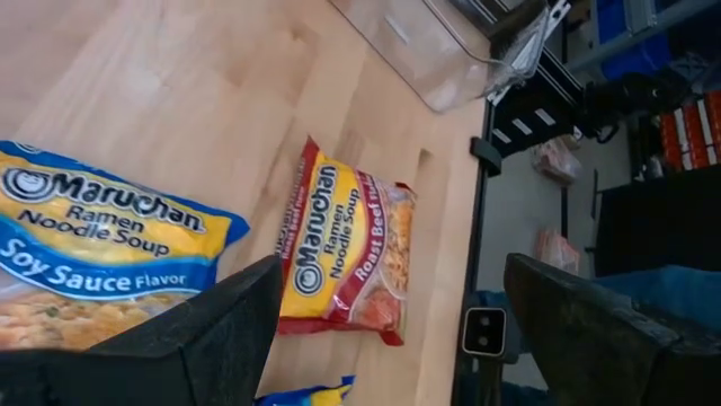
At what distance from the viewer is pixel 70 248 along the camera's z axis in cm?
18.1

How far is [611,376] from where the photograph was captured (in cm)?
6.5

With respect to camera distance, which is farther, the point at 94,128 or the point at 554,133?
the point at 554,133

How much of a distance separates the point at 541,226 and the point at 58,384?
226.6 centimetres

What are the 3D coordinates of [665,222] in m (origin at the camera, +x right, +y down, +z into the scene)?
(1.696, 0.092, 2.028)

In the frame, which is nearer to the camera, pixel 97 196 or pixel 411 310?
pixel 97 196

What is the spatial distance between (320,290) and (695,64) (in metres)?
0.689

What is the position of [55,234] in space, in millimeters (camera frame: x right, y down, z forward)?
(-154, 14, 181)

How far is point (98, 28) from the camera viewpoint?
0.240 meters

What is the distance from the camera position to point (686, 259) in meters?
1.835

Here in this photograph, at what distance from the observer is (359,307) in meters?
0.269

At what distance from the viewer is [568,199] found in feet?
7.657

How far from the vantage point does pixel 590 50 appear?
2.063 m

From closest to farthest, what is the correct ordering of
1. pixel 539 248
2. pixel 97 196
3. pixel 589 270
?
pixel 97 196, pixel 539 248, pixel 589 270

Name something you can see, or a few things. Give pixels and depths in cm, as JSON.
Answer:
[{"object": "Roast Beef packet", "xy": [343, 254], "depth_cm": 26.7}, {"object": "Soy Sauce packet", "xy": [101, 248], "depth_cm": 18.9}]

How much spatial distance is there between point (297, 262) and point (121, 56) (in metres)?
0.183

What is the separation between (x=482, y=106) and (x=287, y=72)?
0.926ft

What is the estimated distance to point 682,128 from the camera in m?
3.024
